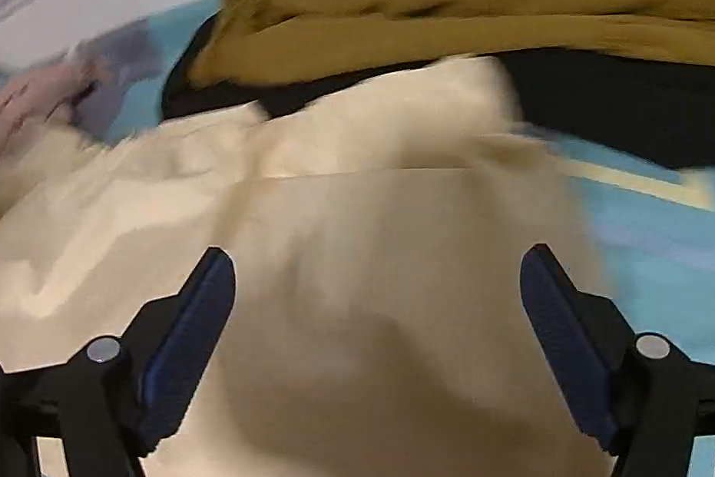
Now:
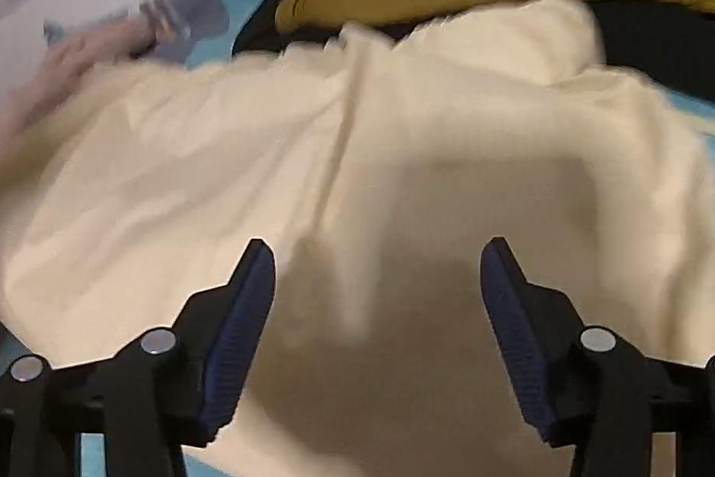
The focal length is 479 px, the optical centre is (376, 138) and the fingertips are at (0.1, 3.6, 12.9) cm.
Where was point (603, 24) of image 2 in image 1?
[517, 79]
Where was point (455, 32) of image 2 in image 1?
[355, 102]
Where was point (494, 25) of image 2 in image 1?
[395, 94]
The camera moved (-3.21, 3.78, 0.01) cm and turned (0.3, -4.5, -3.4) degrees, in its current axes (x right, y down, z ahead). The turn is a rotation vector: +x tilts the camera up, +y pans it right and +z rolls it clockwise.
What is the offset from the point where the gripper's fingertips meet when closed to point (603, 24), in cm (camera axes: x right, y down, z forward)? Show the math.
Match in image 1: (517, 79)
Lens distortion: too large to triangulate
Estimated depth ≈ 23.9 cm
Right of the camera ≈ 12.6 cm
Down from the camera ≈ -6.3 cm
Offset = (right, down, depth) − fingertips = (12.6, -6.3, 23.9) − (0.1, 3.6, 12.9) = (12.5, -9.9, 11.0) cm
Between the fingers? no
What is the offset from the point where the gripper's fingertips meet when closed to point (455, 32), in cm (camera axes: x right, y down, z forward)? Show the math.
Match in image 1: (355, 102)
Lens distortion: small
With the camera's turn undone = (355, 102) rotated by (-0.3, 4.5, 3.4) degrees = (395, 104)
Disparity in y = 104 − 32 = 72 px
Pixels from centre = 104 − 138 = -34 px
Depth = (focal length × move down − pixels from centre × move ahead) ÷ disparity = (479 × 3.78 − (-34) × 0.01) ÷ 72 = (1810.62 − (-0.34)) ÷ 72 = 1810.96 ÷ 72 = 25.2 cm
Right of the camera ≈ 4.2 cm
Down from the camera ≈ -5.7 cm
Offset = (right, down, depth) − fingertips = (4.2, -5.7, 25.2) − (0.1, 3.6, 12.9) = (4.1, -9.3, 12.3) cm
Between the fingers? no
